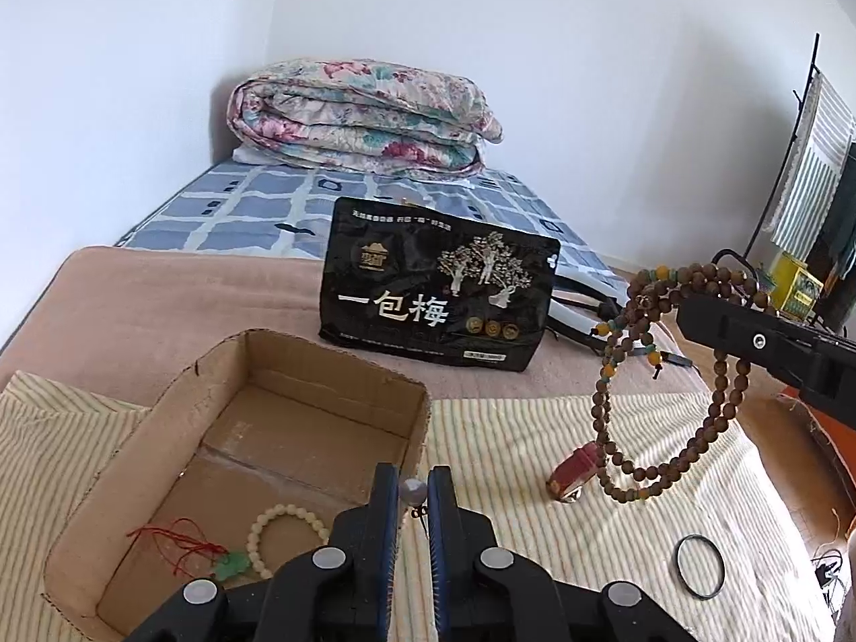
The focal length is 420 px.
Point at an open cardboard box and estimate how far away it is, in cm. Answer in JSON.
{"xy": [274, 412], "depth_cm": 33.4}
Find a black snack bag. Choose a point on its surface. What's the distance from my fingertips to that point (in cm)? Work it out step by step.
Where the fingertips would meet: at (408, 480), depth ≈ 13.1 cm
Black snack bag: at (441, 284), depth ≈ 41.2 cm
Ahead = object depth - fingertip depth = 41.2 - 13.1 = 28.1 cm
Right of the fingertips ≈ 3.3 cm
Down from the fingertips ≈ -12.3 cm
Distance = √(ahead² + right² + down²) = √(28.1² + 3.3² + (-12.3)²) = 30.9 cm
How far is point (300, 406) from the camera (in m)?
0.347
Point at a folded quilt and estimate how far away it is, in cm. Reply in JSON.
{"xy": [361, 115], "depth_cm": 93.7}
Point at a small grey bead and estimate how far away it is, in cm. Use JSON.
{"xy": [414, 489], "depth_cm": 12.5}
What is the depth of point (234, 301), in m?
0.459
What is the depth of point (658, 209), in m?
1.622
